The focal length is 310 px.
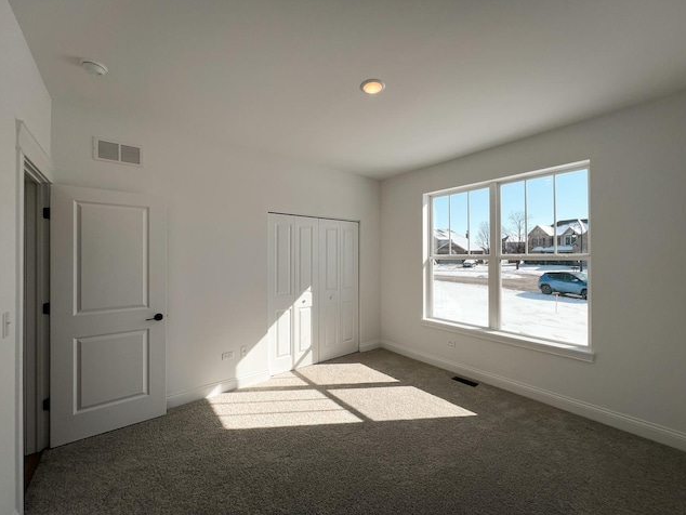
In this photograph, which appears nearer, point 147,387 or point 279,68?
point 279,68

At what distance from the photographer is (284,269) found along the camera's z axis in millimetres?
3989

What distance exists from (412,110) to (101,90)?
247cm

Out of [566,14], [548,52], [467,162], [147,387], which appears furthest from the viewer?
[467,162]

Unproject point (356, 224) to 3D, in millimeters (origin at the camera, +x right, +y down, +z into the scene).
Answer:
(209, -508, 4834)

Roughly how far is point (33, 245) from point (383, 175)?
13.2 feet

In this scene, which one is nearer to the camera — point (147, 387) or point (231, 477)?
point (231, 477)

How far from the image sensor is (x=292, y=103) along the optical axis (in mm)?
2582

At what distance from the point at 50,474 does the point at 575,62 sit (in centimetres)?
444

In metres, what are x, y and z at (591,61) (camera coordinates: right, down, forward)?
(1.60, -1.27, 2.02)

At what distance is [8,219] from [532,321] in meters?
4.29

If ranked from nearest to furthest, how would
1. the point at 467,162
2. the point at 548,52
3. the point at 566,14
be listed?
1. the point at 566,14
2. the point at 548,52
3. the point at 467,162

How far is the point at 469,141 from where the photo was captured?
11.2ft

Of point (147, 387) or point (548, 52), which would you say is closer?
point (548, 52)

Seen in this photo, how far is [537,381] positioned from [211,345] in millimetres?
3427

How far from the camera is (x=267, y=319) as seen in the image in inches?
150

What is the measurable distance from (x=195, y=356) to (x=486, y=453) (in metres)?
2.78

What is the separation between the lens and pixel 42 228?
2.45 meters

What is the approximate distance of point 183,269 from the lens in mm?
3163

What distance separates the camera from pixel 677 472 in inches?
84.8

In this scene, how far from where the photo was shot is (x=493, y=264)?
376 cm

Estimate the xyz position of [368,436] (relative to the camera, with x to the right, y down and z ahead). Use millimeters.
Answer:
(210, 1477, 2587)

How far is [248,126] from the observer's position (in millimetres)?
3014
